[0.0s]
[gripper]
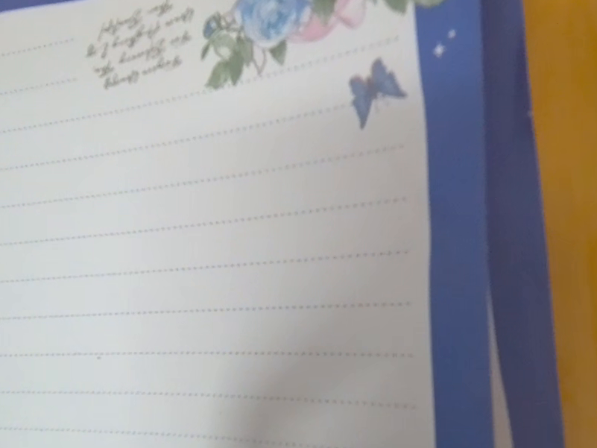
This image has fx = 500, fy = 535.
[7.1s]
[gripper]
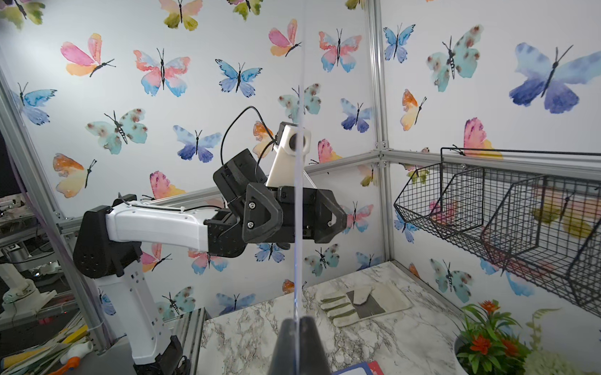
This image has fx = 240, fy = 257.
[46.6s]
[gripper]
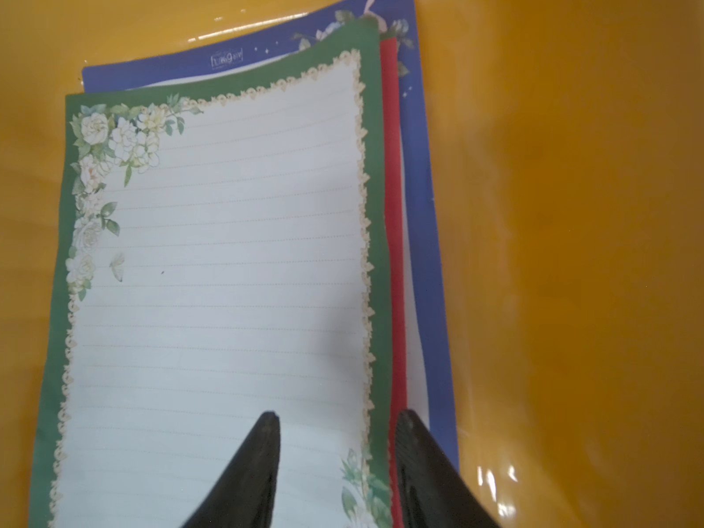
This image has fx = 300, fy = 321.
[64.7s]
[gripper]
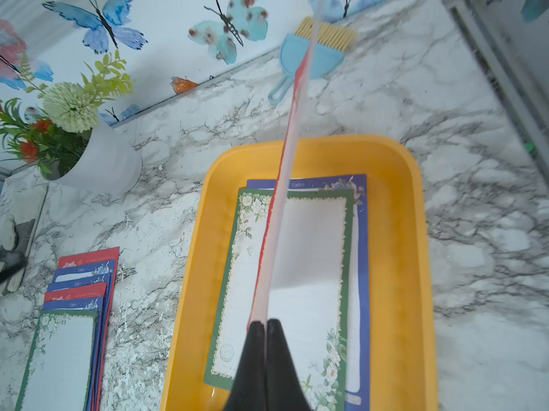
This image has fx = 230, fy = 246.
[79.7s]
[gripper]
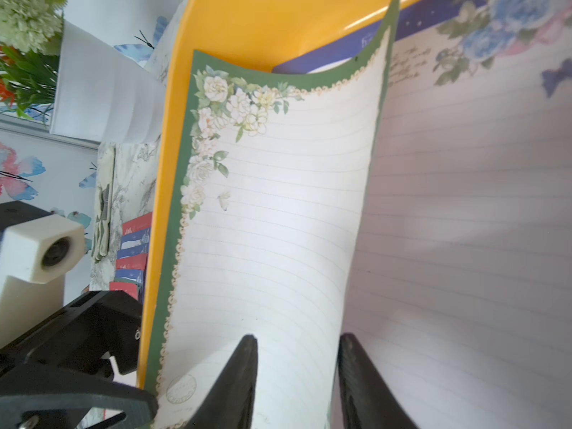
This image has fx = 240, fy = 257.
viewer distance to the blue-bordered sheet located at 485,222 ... 0.09 meters.
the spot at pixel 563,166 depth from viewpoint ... 0.08 meters.
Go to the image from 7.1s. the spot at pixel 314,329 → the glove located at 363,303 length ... 0.74 meters.
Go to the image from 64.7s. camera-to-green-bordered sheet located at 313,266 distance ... 0.29 meters.
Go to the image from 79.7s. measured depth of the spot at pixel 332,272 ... 0.13 meters.
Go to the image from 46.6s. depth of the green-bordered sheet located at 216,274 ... 0.13 meters.
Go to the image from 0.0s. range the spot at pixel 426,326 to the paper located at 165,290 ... 0.06 meters.
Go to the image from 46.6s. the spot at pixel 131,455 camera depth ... 0.13 meters.
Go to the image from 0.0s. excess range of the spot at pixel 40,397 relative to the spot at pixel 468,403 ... 0.03 meters.
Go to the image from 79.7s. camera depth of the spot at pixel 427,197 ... 0.10 meters.
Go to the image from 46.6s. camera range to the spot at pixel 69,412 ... 0.13 meters.
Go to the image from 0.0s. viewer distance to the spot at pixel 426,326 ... 0.10 meters.
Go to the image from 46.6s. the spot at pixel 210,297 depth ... 0.13 meters.
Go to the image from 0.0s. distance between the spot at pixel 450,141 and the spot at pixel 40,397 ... 0.11 meters.
